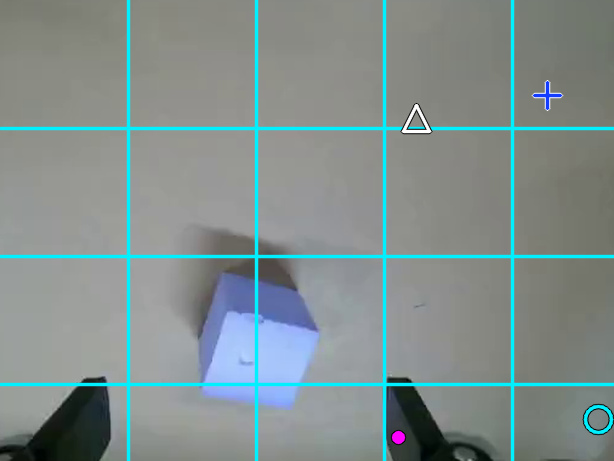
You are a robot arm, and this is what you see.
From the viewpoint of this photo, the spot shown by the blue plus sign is 34.1cm away.
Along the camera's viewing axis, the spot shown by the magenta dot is 12.6cm out.
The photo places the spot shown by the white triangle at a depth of 32.4cm.
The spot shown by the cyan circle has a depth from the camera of 45.0cm.
